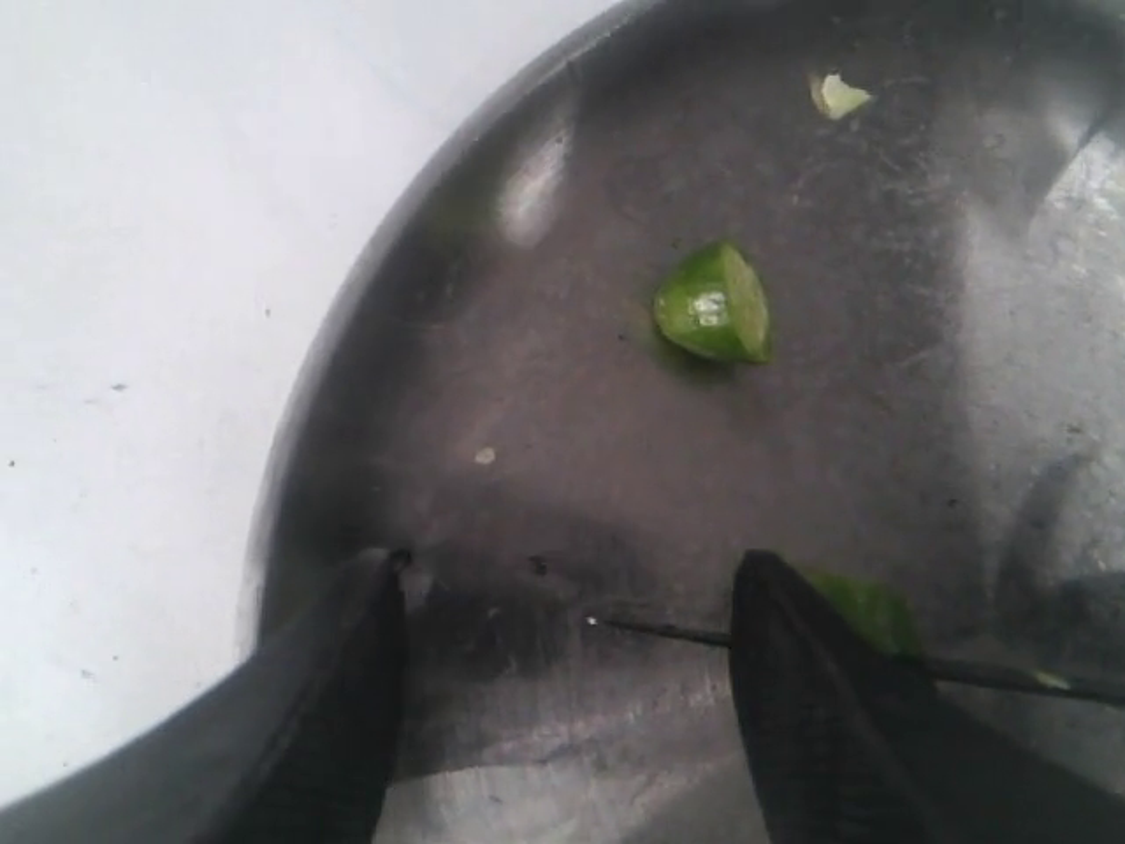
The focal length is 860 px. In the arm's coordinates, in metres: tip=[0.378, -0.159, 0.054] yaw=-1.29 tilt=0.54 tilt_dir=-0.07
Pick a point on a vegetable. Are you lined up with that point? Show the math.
Vegetable: pixel (709, 308)
Going straight down, the gripper lands at: (530, 591)
Gap right in the image ≈ 0.028 m
Gap up in the image ≈ 0.048 m
Image right, in the arm's axes = (cos(yaw), sin(yaw)) = (cos(-1.29), sin(-1.29)) = (0.277, -0.961)
Image up, in the arm's axes = (-sin(yaw), cos(yaw)) = (0.961, 0.277)
Move = gap right × image right + gap up × image up = 0.028 × (0.277, -0.961) + 0.048 × (0.961, 0.277) = (0.054, -0.014) m
Goal = tip + move = (0.378, -0.159) + (0.054, -0.014) = (0.432, -0.173) m
Length of the move = √(0.054² + (-0.014)²) = 0.056 m
Lined up (within 0.02 m)? 0.056 ≥ 0.02, so no
